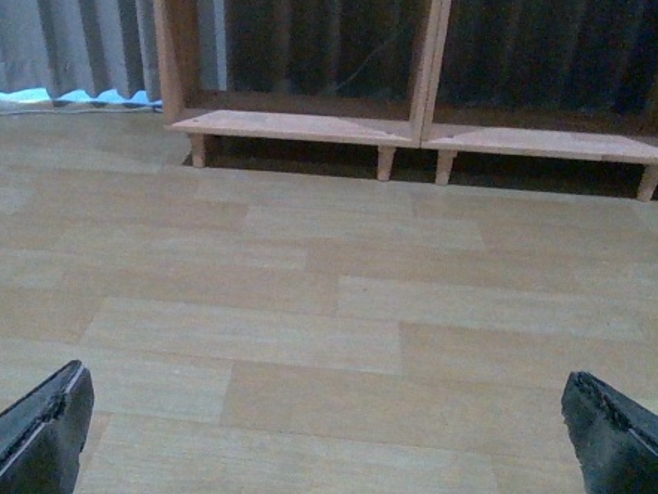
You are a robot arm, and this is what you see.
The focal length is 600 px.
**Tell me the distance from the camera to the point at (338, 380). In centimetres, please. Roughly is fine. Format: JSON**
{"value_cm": 86}

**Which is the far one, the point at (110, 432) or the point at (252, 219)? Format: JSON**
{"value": "point at (252, 219)"}

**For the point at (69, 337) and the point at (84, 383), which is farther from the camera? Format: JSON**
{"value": "point at (69, 337)"}

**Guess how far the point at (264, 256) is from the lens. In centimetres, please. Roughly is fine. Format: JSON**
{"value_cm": 113}

